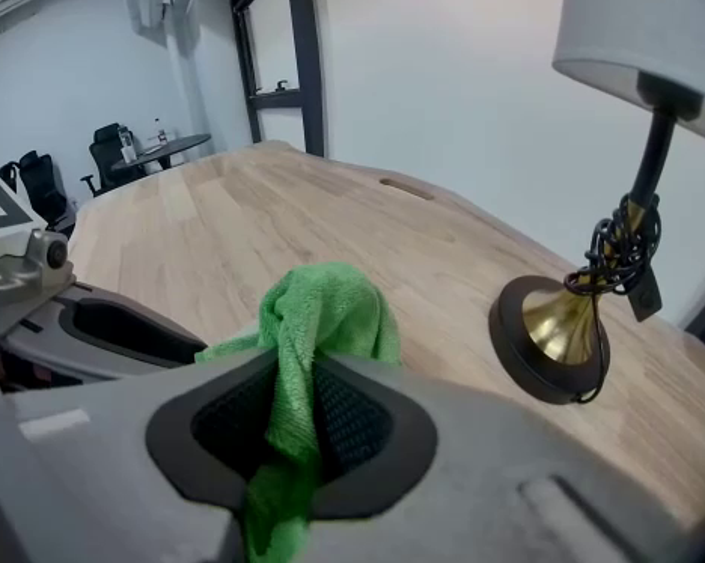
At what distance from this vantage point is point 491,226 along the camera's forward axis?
1.083 feet

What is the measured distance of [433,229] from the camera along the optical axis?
320mm

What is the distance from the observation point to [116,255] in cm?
25.3

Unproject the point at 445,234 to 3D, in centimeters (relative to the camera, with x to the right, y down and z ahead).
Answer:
(13.0, -6.2, 31.3)

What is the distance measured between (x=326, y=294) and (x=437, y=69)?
0.815 meters

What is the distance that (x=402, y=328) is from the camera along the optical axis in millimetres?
213

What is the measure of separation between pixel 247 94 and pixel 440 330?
6.702 feet

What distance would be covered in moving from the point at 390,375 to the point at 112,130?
2670 mm

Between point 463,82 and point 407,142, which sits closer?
point 463,82

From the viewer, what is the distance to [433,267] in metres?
0.268

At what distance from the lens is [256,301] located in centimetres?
22.3

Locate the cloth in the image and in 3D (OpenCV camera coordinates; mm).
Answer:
(321, 315), at (-14, 16, 108)

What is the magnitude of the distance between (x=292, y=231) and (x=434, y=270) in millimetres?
194

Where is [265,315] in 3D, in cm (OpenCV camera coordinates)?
(-4.3, 1.8, 11.1)

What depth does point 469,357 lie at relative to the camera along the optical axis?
19.4cm

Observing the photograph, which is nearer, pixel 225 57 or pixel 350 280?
pixel 350 280

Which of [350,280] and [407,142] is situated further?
[407,142]

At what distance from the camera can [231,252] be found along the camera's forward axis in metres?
0.275
